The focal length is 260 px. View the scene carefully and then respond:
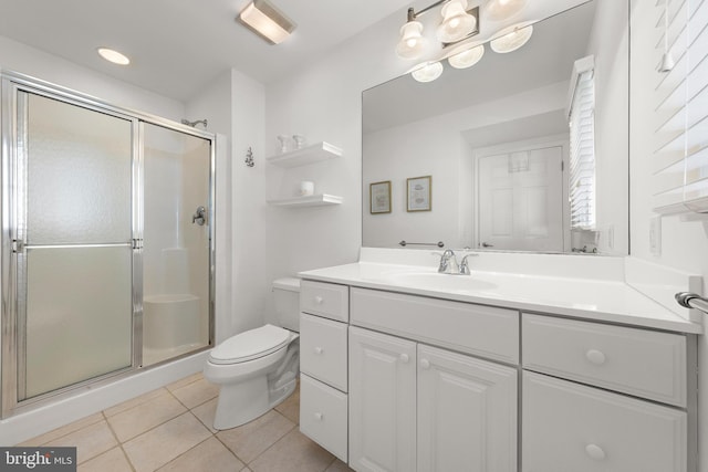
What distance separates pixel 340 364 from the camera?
1.13 meters

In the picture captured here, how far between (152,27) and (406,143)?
1872 millimetres

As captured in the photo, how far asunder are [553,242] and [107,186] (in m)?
2.58

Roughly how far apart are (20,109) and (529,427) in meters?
2.65

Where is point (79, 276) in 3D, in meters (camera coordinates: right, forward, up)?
(-1.69, 1.62, -0.25)

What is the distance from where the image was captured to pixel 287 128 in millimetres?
2217

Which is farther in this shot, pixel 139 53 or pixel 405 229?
pixel 139 53

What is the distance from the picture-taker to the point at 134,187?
182 centimetres

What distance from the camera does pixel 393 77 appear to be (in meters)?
1.65

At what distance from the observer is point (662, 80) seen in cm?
68

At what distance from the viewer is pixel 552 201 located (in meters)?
1.17

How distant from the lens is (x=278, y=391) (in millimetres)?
1718

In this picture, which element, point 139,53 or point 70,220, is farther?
point 139,53

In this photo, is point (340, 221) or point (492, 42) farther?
point (340, 221)

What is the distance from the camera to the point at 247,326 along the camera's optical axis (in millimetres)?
2250

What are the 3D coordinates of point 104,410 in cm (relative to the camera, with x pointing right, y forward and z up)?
(-152, 161, -107)

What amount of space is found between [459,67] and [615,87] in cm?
69

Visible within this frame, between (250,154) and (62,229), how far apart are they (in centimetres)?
128

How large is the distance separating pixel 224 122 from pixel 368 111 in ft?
4.31

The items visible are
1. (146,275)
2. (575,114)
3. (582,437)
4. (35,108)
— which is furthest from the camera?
(146,275)

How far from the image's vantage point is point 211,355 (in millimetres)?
1473

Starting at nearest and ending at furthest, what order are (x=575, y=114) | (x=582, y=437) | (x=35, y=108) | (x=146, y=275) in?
(x=582, y=437) → (x=575, y=114) → (x=35, y=108) → (x=146, y=275)

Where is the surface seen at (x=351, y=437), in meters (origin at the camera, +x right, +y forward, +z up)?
(-0.01, 1.09, -0.83)
